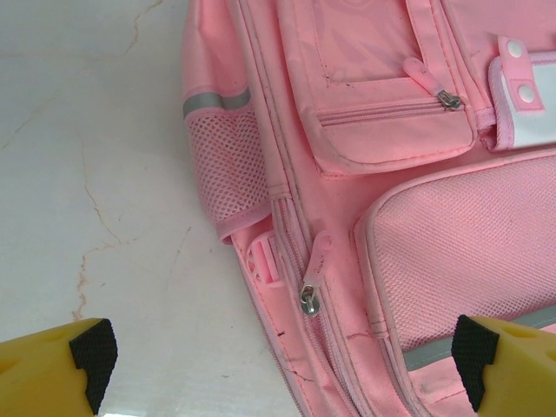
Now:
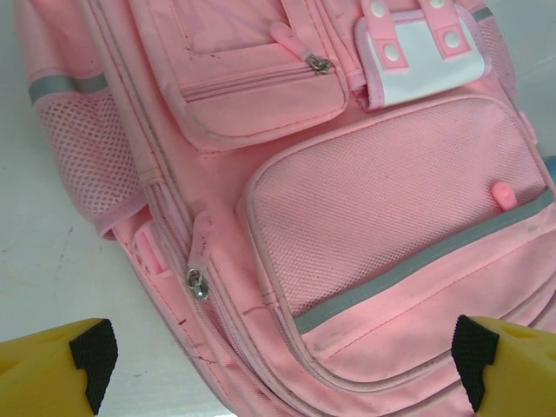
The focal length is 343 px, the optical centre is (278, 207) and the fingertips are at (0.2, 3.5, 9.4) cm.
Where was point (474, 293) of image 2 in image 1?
out of view
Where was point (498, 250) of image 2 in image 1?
out of view
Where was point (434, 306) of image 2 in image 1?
out of view
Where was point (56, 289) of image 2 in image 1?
[169, 281]
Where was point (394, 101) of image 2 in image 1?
[525, 143]
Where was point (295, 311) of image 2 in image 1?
[404, 345]
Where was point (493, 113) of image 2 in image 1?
out of view
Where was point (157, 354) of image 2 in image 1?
[246, 360]
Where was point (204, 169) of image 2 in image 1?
[325, 191]
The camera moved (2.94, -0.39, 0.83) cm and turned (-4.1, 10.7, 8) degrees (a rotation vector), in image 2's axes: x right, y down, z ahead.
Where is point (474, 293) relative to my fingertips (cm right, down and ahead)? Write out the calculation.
Match in image 1: out of view, so can't triangulate
Depth by eye ≈ 21.7 cm
Right of the camera ≈ 12.6 cm
Down from the camera ≈ 5.5 cm
Offset = (right, down, depth) − fingertips = (12.6, 5.5, 21.7) − (0.2, 3.5, 9.4) = (12.4, 2.0, 12.3) cm
Between the fingers? no
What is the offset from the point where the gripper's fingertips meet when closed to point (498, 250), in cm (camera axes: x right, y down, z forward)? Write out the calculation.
Match in image 1: out of view, so can't triangulate
Depth by eye ≈ 22.5 cm
Right of the camera ≈ 14.6 cm
Down from the camera ≈ 2.8 cm
Offset = (right, down, depth) − fingertips = (14.6, 2.8, 22.5) − (0.2, 3.5, 9.4) = (14.4, -0.7, 13.1) cm
Between the fingers? no
